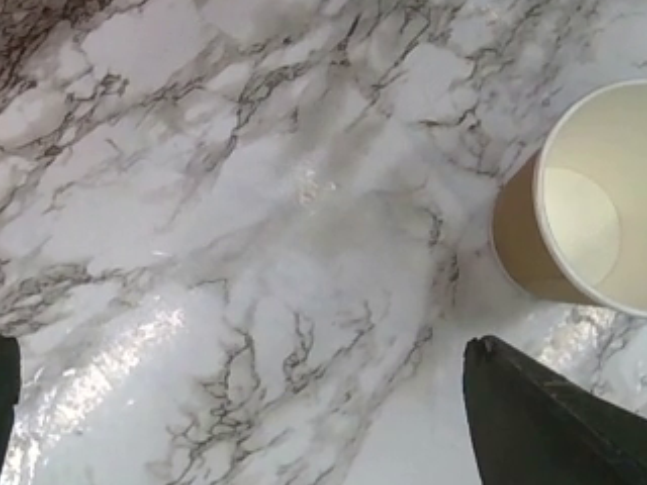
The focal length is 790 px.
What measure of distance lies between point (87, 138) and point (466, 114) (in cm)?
17.8

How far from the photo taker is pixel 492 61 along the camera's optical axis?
387 mm

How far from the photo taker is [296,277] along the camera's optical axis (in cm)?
36.1

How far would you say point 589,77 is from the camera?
1.287ft

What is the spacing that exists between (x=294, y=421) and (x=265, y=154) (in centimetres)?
12.2

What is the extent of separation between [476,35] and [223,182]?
142 millimetres

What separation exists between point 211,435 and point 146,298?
0.222ft

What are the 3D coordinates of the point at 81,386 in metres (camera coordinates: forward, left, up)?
(0.343, 0.107, -0.064)

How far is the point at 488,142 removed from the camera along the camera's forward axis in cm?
38.1

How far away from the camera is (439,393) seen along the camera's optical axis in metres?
0.362

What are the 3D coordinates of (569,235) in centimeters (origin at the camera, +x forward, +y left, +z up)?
(37.6, -11.4, 0.3)

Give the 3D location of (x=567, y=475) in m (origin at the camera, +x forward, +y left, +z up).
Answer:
(0.101, -0.031, -0.029)

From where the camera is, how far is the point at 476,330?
0.368 metres

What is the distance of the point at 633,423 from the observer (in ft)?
0.334

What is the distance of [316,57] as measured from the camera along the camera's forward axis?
37.7 cm

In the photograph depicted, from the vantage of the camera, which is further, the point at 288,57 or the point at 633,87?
the point at 288,57

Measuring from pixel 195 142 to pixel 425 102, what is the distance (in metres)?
0.111

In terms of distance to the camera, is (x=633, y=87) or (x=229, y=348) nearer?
(x=633, y=87)

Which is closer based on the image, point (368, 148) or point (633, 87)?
point (633, 87)

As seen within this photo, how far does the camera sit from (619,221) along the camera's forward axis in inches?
14.92

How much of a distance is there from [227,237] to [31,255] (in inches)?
3.49
